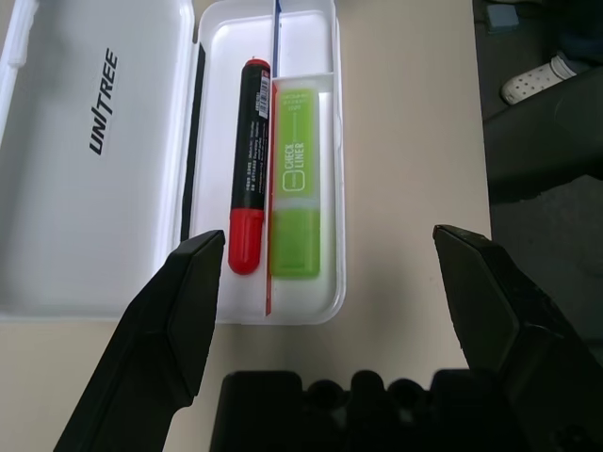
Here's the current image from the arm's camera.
Tell me the distance from the viewpoint to the light green highlighter seen at (295, 179). No need to be exact. Reply in plain English. About 192mm.
Camera-to-pixel (527, 254) range? No need to be exact. Reply in plain English. Estimated at 855mm.
What's the distance to pixel (462, 276) from the camera position? No need to be exact. Reply in plain English. Its depth is about 101mm.
i need the depth for pixel (576, 186)
No need to be exact. Reply in plain English. Approximately 880mm.
In terms of distance to the camera, which is greater: pixel (43, 331) or pixel (524, 318)? Reply in plain English. Pixel (43, 331) is further away.
Verify: pixel (32, 331) has smaller depth from the camera than pixel (526, 40). yes
From pixel (527, 254), how far is the light green highlighter seen at (295, 179)? No need to be exact. Reply in plain English. 853mm or so.
